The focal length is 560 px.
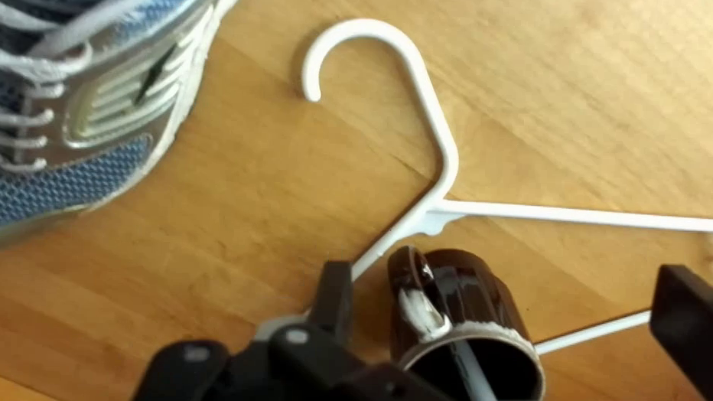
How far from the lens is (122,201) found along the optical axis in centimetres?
31.7

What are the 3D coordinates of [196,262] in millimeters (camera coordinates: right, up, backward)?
(-93, -37, -333)

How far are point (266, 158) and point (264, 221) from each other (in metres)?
0.039

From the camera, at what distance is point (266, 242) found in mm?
326

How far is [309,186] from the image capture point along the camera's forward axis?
0.310 metres

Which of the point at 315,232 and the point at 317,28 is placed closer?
the point at 317,28

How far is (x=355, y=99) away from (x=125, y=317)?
197 mm

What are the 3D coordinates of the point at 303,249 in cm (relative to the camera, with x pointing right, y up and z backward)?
(-3.1, -2.9, -32.8)

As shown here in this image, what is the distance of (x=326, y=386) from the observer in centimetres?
9.5

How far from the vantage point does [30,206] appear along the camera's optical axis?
25.6 cm

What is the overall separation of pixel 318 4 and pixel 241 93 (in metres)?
0.059

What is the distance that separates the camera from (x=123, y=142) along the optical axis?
9.68 inches

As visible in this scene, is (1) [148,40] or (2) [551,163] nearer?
(1) [148,40]

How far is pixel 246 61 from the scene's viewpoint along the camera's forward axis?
0.282m

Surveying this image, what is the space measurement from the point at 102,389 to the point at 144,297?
82mm

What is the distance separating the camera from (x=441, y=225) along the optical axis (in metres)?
0.316

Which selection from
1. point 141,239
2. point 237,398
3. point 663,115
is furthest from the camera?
point 141,239

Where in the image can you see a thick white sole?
(193, 74)
